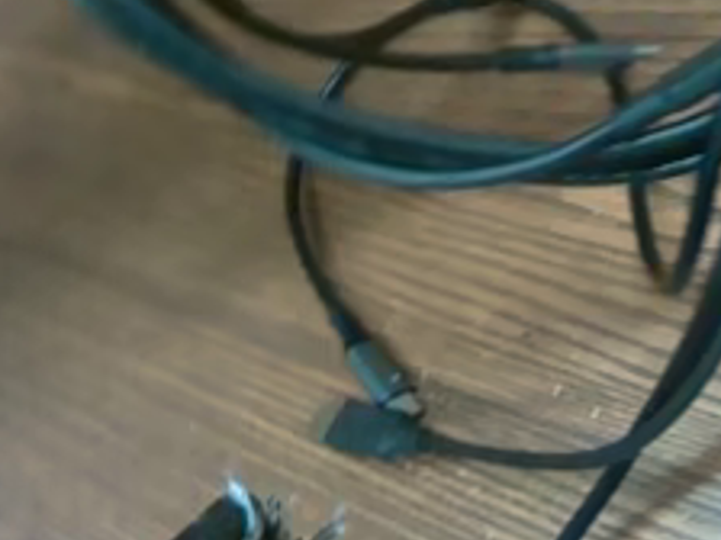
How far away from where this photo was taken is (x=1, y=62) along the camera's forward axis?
471 millimetres

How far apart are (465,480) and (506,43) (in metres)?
0.135

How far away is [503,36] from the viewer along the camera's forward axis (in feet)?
1.069

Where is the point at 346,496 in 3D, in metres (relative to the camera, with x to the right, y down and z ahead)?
(-0.003, 0.063, 0.306)

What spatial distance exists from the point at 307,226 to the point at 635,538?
147mm

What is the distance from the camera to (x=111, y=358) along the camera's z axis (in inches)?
14.77

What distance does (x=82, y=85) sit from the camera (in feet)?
1.429

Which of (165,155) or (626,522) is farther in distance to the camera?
(165,155)

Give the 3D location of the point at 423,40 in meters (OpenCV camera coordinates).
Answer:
(0.021, -0.076, 0.344)

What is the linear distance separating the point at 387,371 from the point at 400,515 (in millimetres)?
41

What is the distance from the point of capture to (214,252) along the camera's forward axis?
1.197 feet

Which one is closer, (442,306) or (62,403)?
(442,306)

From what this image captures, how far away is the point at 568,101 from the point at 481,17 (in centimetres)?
4.9

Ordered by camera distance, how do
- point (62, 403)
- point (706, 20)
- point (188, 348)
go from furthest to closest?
point (62, 403) > point (188, 348) > point (706, 20)

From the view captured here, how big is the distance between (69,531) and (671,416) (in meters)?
0.204

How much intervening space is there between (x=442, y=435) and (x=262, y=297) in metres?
0.083

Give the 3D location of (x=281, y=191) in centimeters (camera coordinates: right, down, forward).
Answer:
(-2.5, -2.7, 35.7)

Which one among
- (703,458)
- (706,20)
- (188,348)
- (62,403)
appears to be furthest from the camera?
(62,403)

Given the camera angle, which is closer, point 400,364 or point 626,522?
point 626,522

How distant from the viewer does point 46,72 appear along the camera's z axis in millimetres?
451

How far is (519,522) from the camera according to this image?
0.898 feet

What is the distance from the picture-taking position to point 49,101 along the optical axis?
0.443 meters

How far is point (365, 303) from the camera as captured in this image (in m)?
0.323
